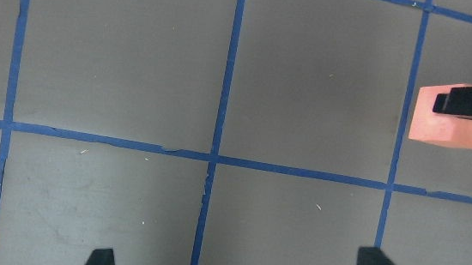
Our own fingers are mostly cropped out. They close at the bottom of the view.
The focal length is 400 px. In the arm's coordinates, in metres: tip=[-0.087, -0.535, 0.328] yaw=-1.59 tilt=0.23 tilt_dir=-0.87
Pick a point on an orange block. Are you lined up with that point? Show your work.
Orange block: pixel (432, 128)
Going straight down, the gripper lands at: (175, 178)
Offset right in the picture ≈ 0.268 m
Offset up in the picture ≈ 0.055 m
Picture right, in the arm's axes = (cos(yaw), sin(yaw)) = (cos(-1.59), sin(-1.59)) = (-0.019, -1.000)
Picture up, in the arm's axes = (-sin(yaw), cos(yaw)) = (1.000, -0.019)
Move = offset right · picture right + offset up · picture up = 0.268 · (-0.019, -1.000) + 0.055 · (1.000, -0.019) = (0.050, -0.269) m
Target = tip + move = (-0.087, -0.535) + (0.050, -0.269) = (-0.037, -0.804) m
Length of the move = √(0.050² + (-0.269)²) = 0.274 m
Lined up (within 0.02 m)? 0.274 ≥ 0.02, so no
